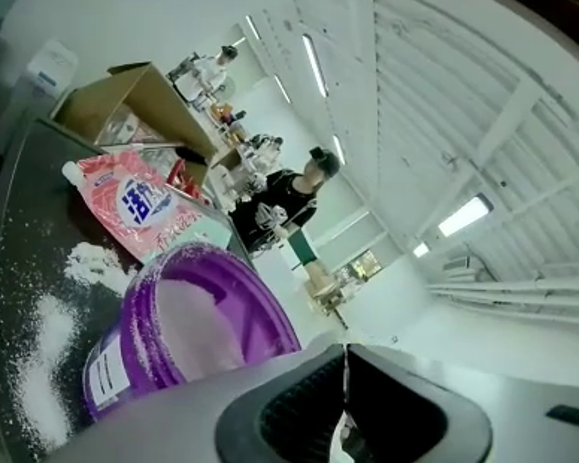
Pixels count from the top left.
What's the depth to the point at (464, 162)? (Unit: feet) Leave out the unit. 6.7
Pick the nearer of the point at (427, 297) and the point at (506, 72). point at (506, 72)
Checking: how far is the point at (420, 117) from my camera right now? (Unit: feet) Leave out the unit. 8.1
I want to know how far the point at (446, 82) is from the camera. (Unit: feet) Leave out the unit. 5.5
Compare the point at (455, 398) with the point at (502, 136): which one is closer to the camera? point at (455, 398)
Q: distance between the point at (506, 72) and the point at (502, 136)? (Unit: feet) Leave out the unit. 1.9
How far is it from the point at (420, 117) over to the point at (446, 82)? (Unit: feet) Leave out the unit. 2.7
